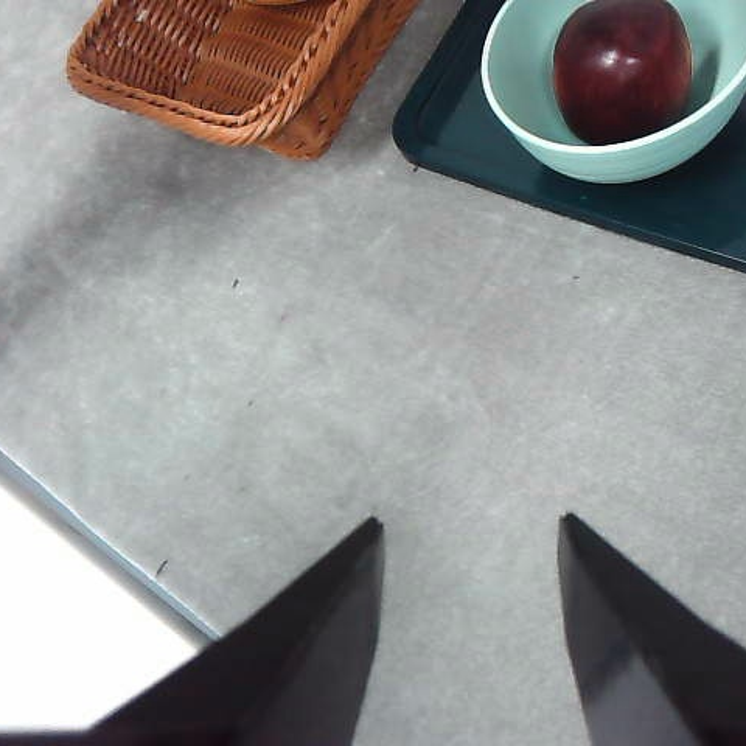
The basket located at <224, 64> lands on which side, right or left, if the image is flipped top-to-bottom? left
Suppose another picture is butted against this photo's left edge. Is the plum nearer that shared border than the opposite edge? no
From the wrist camera's view, if the gripper slides left, is it moving toward or away from the plum? away from
Turning the camera which way, right or left, would succeed in moving the basket located at <224, 64> toward the centre of the frame? left
